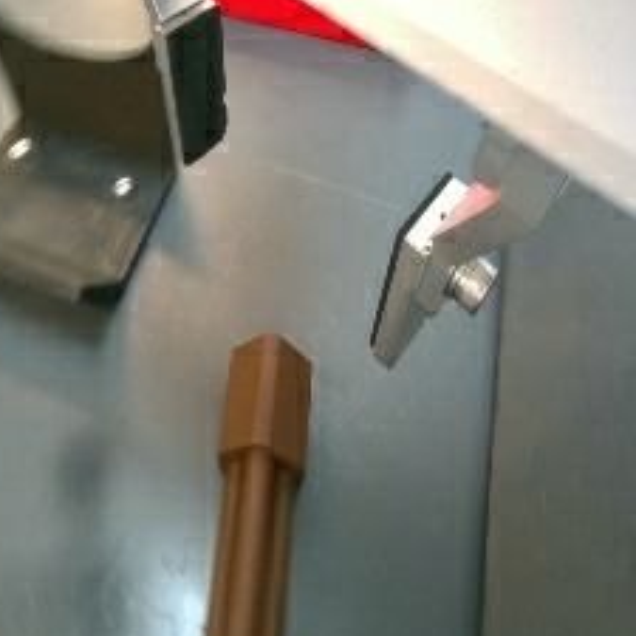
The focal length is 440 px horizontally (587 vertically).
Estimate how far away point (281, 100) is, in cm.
32.4
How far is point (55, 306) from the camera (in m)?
0.250
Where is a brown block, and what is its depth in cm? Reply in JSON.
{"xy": [264, 445], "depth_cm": 18.0}
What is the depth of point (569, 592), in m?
0.163
